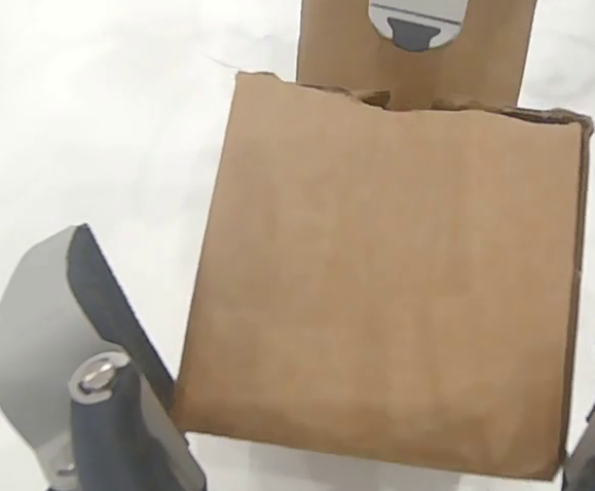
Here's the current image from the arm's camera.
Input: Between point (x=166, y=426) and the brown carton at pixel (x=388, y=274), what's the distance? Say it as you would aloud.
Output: fifty millimetres
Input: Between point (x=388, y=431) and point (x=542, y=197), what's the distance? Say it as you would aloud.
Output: sixty millimetres
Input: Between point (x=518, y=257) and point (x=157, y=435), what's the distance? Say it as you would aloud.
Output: seventy-seven millimetres
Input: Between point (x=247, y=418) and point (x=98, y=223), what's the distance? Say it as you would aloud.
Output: one hundred fifty-two millimetres
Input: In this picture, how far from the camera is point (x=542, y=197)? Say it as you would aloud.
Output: one hundred three millimetres
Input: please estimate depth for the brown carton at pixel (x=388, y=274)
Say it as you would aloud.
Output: one hundred two millimetres
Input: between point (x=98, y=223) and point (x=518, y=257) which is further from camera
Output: point (x=98, y=223)
